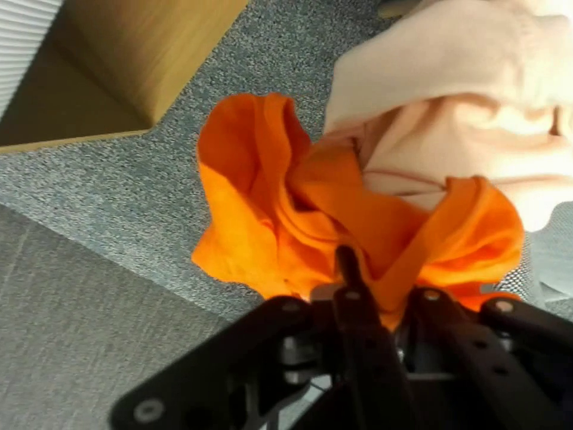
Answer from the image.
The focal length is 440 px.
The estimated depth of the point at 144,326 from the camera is 1.161 m.
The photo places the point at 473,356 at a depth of 0.093 m.
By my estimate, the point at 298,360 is 0.120 m from the camera.
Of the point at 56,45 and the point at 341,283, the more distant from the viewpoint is the point at 56,45.
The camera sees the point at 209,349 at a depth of 0.102 m.
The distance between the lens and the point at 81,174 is 1.061 m.
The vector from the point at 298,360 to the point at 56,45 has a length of 1.021 m.
